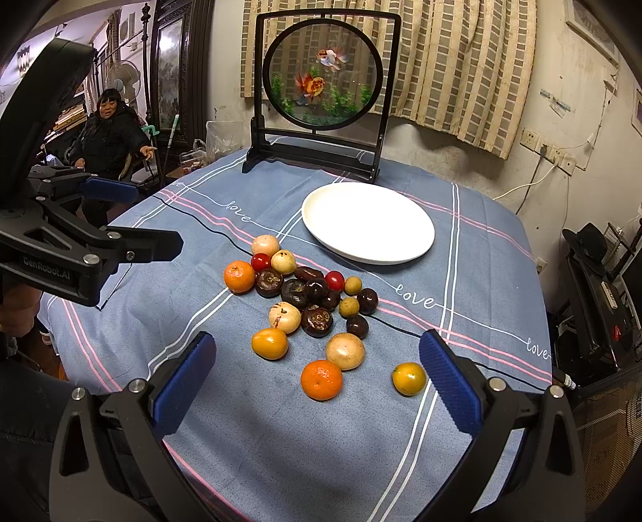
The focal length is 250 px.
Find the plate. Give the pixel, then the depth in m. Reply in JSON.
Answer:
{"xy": [369, 223], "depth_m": 0.477}

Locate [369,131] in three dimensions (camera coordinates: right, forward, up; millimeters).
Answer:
(261, 1105, 658)

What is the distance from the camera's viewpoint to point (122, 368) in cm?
22.9

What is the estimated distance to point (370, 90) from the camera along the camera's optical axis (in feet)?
1.48

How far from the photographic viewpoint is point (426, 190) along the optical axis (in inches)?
23.25

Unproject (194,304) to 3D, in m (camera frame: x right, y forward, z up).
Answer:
(-0.178, 0.318, -0.061)

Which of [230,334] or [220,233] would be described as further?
[220,233]

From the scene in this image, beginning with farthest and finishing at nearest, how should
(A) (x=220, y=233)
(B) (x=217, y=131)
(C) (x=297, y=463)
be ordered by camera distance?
(B) (x=217, y=131) → (A) (x=220, y=233) → (C) (x=297, y=463)

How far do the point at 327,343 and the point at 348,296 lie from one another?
0.306 ft

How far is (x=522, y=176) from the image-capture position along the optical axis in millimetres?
818

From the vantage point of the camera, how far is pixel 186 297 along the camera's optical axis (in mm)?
325

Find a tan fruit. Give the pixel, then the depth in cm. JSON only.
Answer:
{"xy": [344, 351], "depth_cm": 26.3}

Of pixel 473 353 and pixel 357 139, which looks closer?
pixel 473 353

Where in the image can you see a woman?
[108,136]

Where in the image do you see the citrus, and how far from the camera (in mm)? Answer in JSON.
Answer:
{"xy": [409, 378], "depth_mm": 238}

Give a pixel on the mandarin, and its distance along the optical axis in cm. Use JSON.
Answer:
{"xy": [322, 380], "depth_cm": 23.3}

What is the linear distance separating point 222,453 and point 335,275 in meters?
0.27

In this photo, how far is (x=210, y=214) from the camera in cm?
46.9

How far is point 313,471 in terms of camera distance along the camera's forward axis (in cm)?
18.2

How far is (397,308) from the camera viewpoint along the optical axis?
0.34 metres

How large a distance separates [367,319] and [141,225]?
1.604 feet

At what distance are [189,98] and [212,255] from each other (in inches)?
58.77
